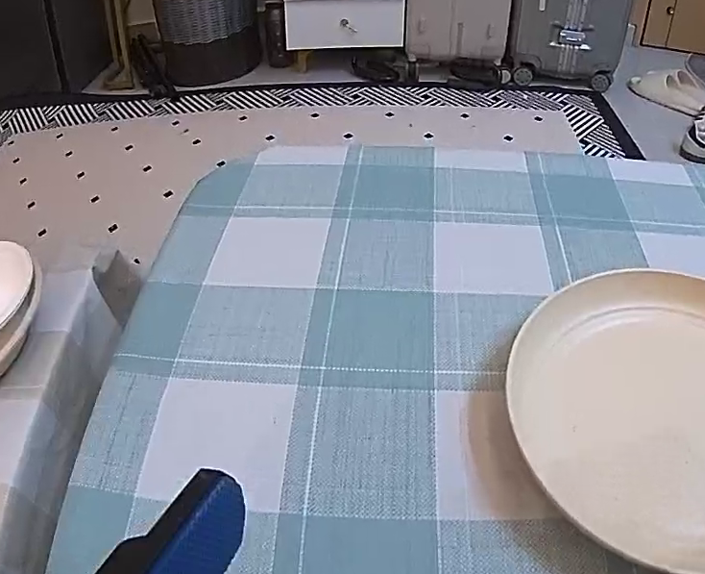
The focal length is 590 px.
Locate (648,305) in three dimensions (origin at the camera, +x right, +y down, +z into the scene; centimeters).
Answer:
(21.7, 1.3, 39.6)

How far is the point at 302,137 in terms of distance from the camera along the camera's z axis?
182.0 centimetres

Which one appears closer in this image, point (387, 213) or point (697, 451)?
point (697, 451)

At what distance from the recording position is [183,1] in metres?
1.929

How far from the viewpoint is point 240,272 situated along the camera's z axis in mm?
471

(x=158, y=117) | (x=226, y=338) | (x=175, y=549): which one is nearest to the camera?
(x=175, y=549)

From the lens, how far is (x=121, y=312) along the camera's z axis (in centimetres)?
69.9

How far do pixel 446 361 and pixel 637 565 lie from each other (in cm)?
18.3

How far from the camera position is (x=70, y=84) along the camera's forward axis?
211.9 centimetres

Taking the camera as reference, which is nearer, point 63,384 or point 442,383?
point 442,383

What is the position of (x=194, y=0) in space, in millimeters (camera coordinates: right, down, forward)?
(-624, -1029, 1930)

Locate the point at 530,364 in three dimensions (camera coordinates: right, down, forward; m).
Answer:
(0.112, 0.050, 0.360)

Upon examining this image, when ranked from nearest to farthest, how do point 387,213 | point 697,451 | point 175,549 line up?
point 175,549
point 697,451
point 387,213

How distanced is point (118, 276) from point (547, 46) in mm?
1790

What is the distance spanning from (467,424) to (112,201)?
5.054 feet

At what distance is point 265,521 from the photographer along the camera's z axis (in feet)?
1.030

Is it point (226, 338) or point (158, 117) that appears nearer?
point (226, 338)

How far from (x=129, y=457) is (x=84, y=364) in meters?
0.295

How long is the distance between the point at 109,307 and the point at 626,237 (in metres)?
0.577

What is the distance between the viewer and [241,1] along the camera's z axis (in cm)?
203.0

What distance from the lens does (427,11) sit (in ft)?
6.266

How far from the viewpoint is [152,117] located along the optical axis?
2.012 m

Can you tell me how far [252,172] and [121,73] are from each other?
2.151 m
